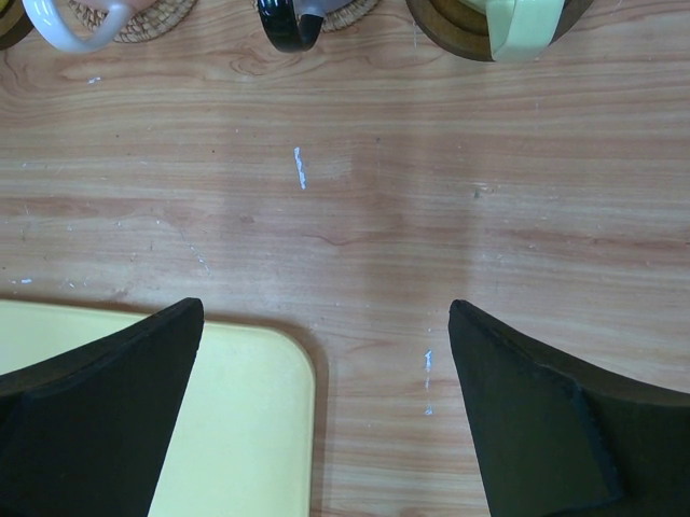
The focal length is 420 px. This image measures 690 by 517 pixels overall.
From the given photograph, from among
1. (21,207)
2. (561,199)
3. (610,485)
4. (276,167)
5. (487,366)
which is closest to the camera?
(610,485)

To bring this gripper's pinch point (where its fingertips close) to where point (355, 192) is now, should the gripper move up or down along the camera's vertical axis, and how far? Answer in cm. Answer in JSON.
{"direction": "up", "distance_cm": 5.8}

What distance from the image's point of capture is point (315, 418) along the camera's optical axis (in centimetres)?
27.2

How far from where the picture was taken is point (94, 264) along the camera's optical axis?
0.955 feet

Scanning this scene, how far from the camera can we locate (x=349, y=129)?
10.00 inches

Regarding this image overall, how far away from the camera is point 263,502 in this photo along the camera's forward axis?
0.279m

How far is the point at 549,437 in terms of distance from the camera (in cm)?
7.9

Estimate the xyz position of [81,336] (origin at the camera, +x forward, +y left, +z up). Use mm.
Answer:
(293, 184, -57)

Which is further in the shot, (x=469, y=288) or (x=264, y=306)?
(x=264, y=306)

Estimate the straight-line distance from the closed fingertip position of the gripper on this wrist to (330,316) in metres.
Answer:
0.117

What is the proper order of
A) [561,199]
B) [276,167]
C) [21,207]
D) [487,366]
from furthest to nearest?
1. [21,207]
2. [276,167]
3. [561,199]
4. [487,366]

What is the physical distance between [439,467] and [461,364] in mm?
160

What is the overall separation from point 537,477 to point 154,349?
0.316 feet

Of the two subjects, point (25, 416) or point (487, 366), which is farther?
point (487, 366)

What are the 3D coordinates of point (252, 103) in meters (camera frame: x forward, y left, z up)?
(0.263, 0.056, 0.096)

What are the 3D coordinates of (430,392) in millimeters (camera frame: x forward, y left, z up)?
(258, -55, -84)

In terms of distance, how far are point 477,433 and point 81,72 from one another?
32.2 cm

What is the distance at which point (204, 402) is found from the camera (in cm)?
28.1

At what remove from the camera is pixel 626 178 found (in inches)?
9.07

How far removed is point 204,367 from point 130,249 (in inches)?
3.75

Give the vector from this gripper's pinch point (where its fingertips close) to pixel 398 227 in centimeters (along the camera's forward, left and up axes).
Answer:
(10.5, -4.0, 3.6)

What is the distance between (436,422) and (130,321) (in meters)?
0.212

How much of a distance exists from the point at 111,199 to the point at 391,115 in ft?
0.643

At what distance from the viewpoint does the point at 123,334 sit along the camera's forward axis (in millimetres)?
106

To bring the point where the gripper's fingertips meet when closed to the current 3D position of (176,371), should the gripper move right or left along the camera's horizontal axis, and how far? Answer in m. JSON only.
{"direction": "left", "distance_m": 0.044}

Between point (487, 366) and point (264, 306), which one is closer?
point (487, 366)

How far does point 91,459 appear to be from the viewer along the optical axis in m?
0.085
